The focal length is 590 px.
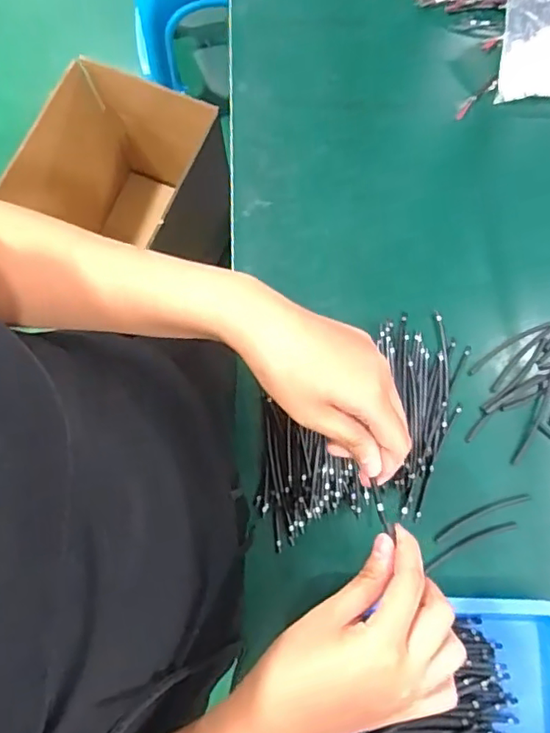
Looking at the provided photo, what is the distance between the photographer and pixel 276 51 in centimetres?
76.6

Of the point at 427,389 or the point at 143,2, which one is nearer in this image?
the point at 427,389

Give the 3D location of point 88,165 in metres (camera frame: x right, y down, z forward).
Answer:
(-0.457, -0.494, 1.423)

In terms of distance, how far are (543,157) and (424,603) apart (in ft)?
1.960

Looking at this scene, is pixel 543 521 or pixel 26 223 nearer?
pixel 26 223

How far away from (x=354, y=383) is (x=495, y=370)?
37.9cm

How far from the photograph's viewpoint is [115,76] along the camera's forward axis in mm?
1148

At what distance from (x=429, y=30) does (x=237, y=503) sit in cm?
69.5

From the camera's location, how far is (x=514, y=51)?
0.730 meters

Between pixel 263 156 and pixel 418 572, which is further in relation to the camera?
pixel 263 156

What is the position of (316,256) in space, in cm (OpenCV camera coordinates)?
(5.1, -13.4, 70.2)

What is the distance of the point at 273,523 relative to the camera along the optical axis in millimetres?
640

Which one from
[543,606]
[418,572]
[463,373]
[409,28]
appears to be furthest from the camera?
[409,28]

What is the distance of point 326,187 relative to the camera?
0.716 m

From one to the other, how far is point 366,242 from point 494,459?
289mm

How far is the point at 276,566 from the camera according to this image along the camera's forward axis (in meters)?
0.629

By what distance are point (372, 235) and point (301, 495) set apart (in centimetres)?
31.7

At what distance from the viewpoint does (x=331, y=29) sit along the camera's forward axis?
78.3 centimetres

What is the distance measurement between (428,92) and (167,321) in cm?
56.7

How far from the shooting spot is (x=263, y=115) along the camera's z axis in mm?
749

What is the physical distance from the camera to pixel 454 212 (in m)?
0.709

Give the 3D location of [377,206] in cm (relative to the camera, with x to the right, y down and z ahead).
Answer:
(12.6, -19.7, 70.8)

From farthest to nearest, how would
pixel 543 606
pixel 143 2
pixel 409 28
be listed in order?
1. pixel 143 2
2. pixel 409 28
3. pixel 543 606
